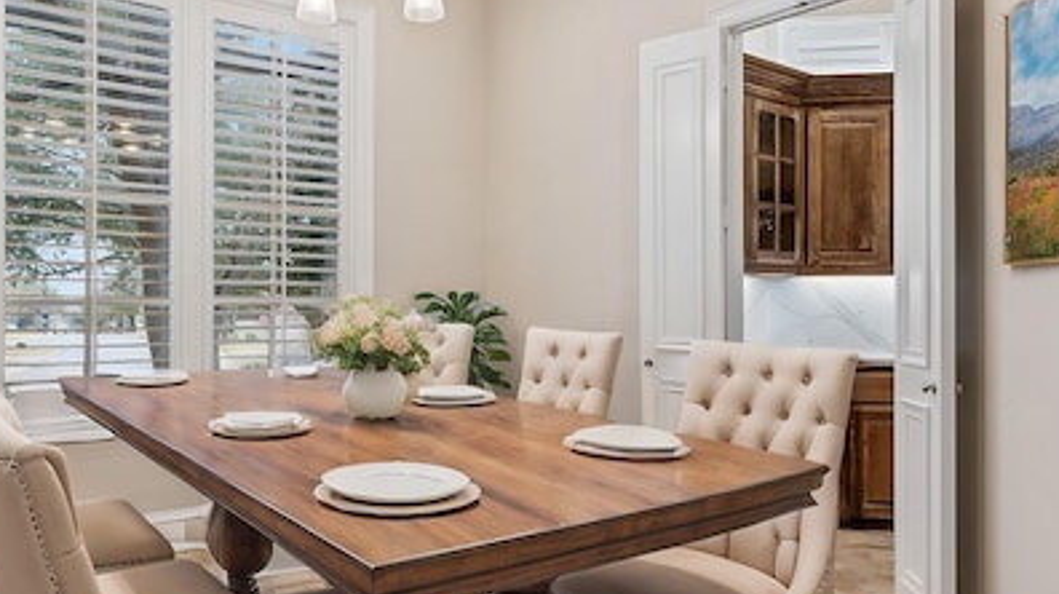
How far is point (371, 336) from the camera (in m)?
2.264
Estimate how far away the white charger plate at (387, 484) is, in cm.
149.7
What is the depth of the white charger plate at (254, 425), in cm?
208.0
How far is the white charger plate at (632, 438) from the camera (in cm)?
193.1
